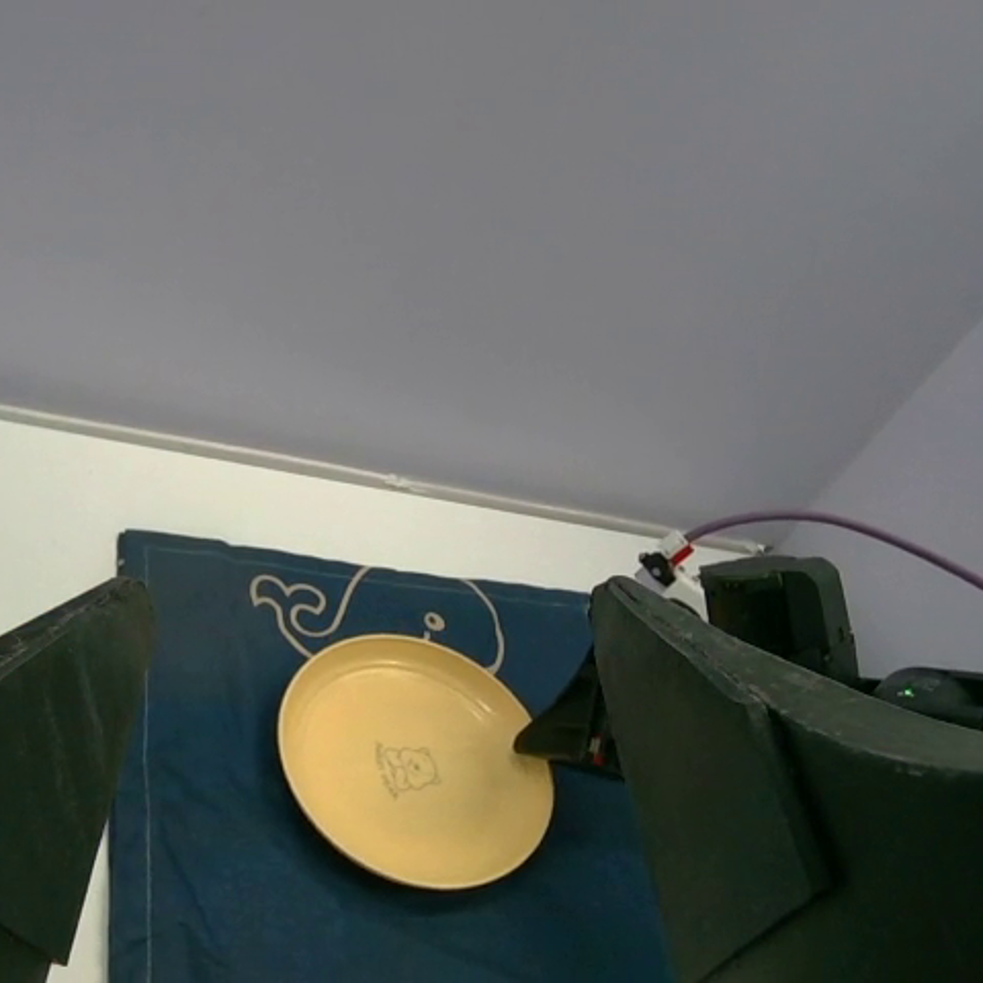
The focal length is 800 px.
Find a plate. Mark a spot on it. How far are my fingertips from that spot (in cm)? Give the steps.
Where the fingertips would meet: at (371, 590), depth: about 14.9 cm
Plate: at (404, 768), depth: about 55.7 cm
Ahead = object depth - fingertip depth = 55.7 - 14.9 = 40.8 cm
Right of the fingertips: about 0.7 cm
Down from the fingertips: about 16.8 cm
Straight-line distance = sqrt(ahead^2 + right^2 + down^2) = sqrt(40.8^2 + 0.7^2 + 16.8^2) = 44.1 cm
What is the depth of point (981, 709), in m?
0.383
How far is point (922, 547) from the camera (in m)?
0.886
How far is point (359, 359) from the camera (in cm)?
75.7
